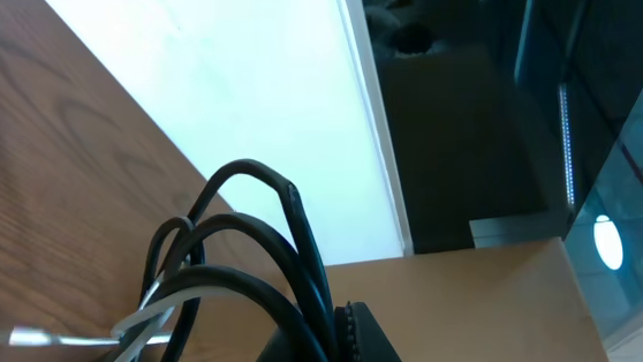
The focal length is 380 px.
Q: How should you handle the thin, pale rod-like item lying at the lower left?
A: Grip it gently, without bending it
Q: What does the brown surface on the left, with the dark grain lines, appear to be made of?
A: Wood, or a wood-look laminate
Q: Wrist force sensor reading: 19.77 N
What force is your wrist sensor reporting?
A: 19.77 N
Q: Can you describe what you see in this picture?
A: Black looped gripper fingers and a pale curved strip are in front of a brown wood-grain surface, with a bright white panel, a tan surface and a dark glossy area beyond.
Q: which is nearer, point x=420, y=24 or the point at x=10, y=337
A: point at x=10, y=337
